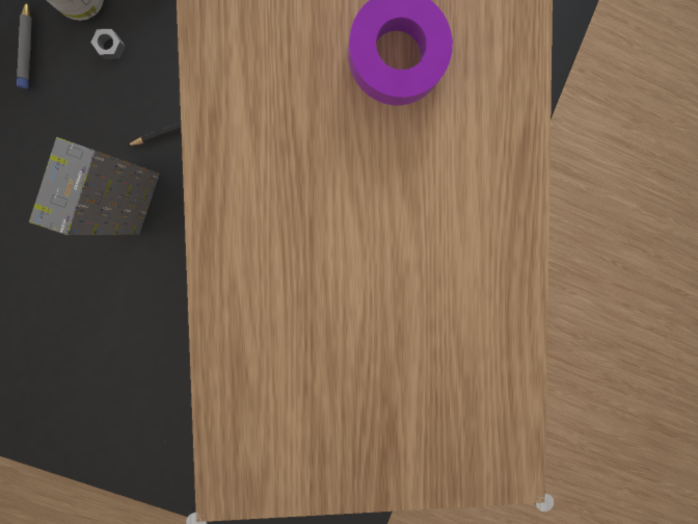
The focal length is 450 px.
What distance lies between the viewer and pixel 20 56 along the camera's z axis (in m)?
0.605

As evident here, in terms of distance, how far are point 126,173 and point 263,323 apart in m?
0.342

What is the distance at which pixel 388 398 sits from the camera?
0.316 metres

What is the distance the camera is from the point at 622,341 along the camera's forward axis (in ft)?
4.921

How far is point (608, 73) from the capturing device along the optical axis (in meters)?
1.440

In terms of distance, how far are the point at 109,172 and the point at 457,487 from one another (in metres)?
0.464

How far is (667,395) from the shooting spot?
1.520m

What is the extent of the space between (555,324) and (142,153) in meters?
1.340

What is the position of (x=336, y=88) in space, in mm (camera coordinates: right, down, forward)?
(-9, -115, 301)

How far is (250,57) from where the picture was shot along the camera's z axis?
0.974ft

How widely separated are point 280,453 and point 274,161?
20.0 cm

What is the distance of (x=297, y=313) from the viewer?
309 millimetres

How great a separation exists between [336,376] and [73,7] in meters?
0.593

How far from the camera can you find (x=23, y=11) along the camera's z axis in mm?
604

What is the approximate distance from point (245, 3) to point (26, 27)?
494 millimetres

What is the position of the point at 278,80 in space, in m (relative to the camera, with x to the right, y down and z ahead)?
(-0.046, -0.119, 0.299)

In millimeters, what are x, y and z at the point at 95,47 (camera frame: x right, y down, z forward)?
(-336, -283, 605)

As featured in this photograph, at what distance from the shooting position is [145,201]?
0.621 m
